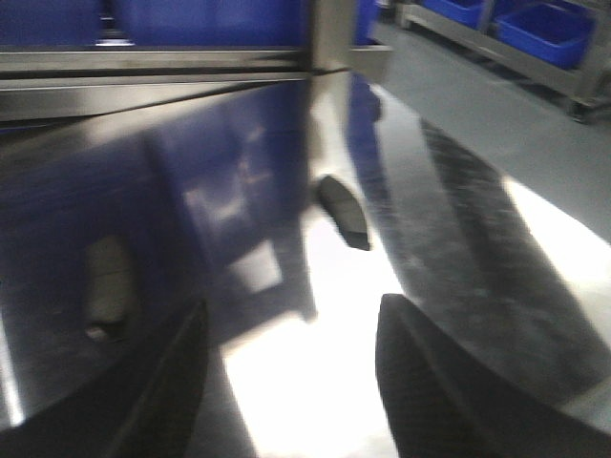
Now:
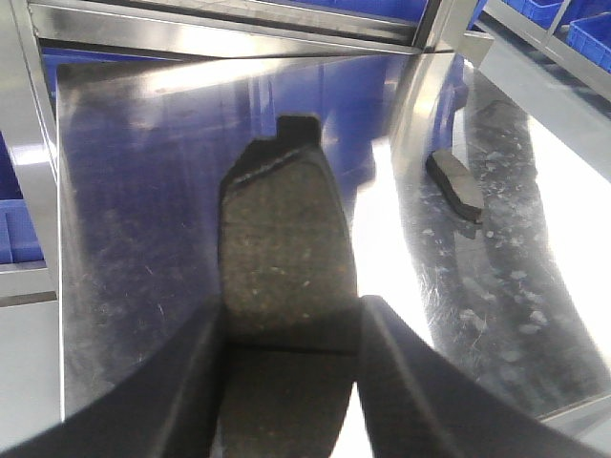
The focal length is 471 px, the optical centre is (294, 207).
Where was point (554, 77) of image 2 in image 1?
[495, 74]
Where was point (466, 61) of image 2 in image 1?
[359, 76]
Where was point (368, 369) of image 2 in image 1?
on the gripper
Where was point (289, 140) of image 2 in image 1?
moved
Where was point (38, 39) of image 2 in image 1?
out of view
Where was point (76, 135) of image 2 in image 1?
out of view
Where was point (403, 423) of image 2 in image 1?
on the gripper
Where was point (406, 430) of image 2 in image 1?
on the gripper
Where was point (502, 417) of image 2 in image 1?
on the gripper
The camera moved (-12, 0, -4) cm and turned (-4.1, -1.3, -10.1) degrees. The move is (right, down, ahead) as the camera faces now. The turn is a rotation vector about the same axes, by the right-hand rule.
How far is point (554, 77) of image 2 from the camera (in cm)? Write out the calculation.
In image 1: (495, 74)
Lens distortion: small
Without the rotation = (495, 74) rotated by (4.1, 1.3, 10.1) degrees = (536, 75)
Parallax in x = 536 - 554 = -18 px
Pixels from centre = 536 - 294 = 242 px
Depth = (focal length * move right - pixels from centre * move ahead) / parallax = (471 * (-12) - 242 * (-4)) / (-18) = (-5652 - (-968)) / (-18) = -4684 / (-18) = 260.2 cm
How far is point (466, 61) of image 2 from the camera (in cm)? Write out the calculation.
In image 1: (359, 76)
Lens distortion: small
Without the rotation = (359, 76) rotated by (4.1, 1.3, 10.1) degrees = (397, 53)
Parallax in x = 397 - 466 = -69 px
Pixels from centre = 397 - 294 = 103 px
Depth = (focal length * move right - pixels from centre * move ahead) / parallax = (471 * (-12) - 103 * (-4)) / (-69) = (-5652 - (-412)) / (-69) = -5240 / (-69) = 75.9 cm
